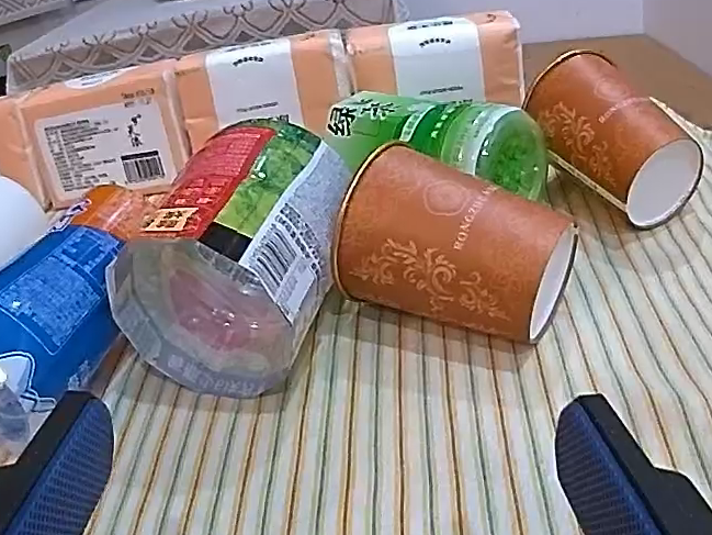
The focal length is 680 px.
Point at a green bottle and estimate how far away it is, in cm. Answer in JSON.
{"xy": [495, 143], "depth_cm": 31.7}
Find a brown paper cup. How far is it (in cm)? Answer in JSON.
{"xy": [434, 242], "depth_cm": 25.8}
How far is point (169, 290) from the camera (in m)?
0.25
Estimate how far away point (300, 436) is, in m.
0.24
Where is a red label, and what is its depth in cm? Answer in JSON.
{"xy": [221, 163], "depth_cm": 27.4}
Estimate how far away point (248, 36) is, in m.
1.10
